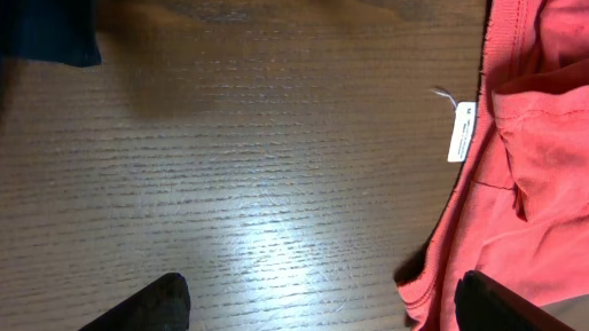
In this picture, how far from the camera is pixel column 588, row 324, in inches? Approximately 10.7 inches
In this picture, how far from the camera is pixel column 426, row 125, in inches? Approximately 7.2 inches
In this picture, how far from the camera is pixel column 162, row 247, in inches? Approximately 7.0 inches
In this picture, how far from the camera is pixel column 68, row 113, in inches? Approximately 5.9 inches
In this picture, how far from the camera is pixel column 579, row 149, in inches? Approximately 7.7 inches
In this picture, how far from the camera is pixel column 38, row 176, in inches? Approximately 6.1 inches
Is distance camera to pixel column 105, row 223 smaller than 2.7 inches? No
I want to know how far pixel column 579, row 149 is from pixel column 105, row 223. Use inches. Approximately 9.6 inches
